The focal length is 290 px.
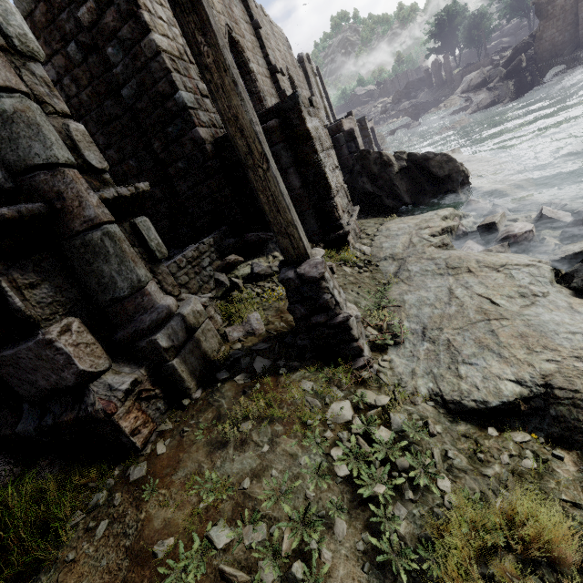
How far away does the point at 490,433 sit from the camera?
266 cm

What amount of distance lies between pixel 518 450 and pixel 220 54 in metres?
4.36

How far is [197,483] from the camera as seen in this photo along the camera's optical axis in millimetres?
2441

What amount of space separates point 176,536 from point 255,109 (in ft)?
45.4

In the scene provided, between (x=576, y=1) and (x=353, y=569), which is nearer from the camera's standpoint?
(x=353, y=569)

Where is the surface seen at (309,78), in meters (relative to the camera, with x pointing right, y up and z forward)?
(1.33, 15.87, 21.75)

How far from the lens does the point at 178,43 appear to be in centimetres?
659

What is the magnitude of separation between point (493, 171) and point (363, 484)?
42.5 feet

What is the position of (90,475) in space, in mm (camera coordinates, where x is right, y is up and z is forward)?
(-1809, -1653, 2625)

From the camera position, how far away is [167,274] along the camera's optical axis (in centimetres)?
421

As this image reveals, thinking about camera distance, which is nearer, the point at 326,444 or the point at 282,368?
the point at 326,444

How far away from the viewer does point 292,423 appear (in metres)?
2.83

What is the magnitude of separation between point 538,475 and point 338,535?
1667mm

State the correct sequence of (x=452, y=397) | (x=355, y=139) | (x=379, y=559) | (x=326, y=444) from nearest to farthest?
(x=379, y=559)
(x=326, y=444)
(x=452, y=397)
(x=355, y=139)

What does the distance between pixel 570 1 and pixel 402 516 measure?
4539cm

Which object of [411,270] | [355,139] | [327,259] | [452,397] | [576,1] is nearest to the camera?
[452,397]

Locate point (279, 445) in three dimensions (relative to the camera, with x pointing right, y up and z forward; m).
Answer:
(-0.11, -1.39, 2.62)

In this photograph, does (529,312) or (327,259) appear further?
(327,259)

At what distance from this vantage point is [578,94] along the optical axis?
21.2m

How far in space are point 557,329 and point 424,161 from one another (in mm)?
8191

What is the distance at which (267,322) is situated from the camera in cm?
445

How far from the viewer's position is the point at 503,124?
23.2 meters

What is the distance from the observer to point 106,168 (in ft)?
12.1
